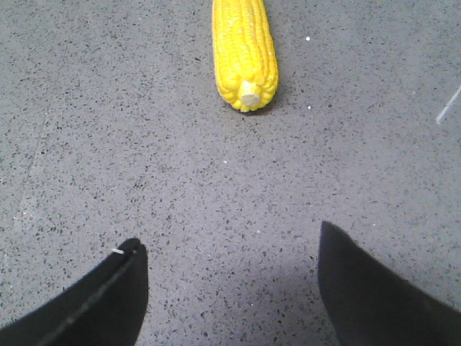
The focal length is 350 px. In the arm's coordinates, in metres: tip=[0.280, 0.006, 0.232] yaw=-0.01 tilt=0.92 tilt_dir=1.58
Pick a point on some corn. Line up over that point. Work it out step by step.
Corn: pixel (245, 60)
Spot straight below the gripper: (244, 321)
Error right in the image: about 0.008 m
Error up in the image: about 0.172 m
Image right, in the arm's axes = (cos(yaw), sin(yaw)) = (cos(-0.01), sin(-0.01)) = (1.000, -0.010)
Image up, in the arm's axes = (-sin(yaw), cos(yaw)) = (0.010, 1.000)
Move = error right * image right + error up * image up = 0.008 * (1.000, -0.010) + 0.172 * (0.010, 1.000) = (0.010, 0.172) m
New position = tip + move = (0.280, 0.006) + (0.010, 0.172) = (0.290, 0.178) m
Distance to move = sqrt(0.010^2 + 0.172^2) = 0.172 m
Lined up to begin with (within 0.02 m)? 0.172 >= 0.02, so no
